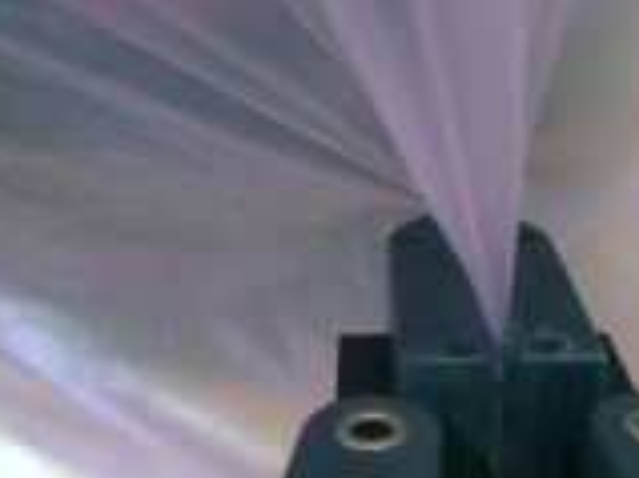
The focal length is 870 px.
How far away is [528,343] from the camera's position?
0.08 metres

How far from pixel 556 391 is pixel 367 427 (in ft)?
0.06

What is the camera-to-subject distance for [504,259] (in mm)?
104

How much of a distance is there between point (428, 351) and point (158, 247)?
0.11 m

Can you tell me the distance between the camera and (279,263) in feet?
0.58

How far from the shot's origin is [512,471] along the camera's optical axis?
8.1 cm

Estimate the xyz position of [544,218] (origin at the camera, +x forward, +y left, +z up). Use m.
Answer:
(0.178, -0.047, 0.004)

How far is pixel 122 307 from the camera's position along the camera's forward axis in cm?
18.5

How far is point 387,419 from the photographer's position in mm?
74

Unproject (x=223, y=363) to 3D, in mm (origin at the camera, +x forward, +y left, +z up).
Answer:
(175, 19, -25)

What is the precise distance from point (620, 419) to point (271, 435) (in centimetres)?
10.2

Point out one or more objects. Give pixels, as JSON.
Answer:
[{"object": "bag", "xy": [146, 2]}]

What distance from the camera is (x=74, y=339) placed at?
0.607ft

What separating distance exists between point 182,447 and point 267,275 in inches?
1.46

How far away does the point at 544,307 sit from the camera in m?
0.09
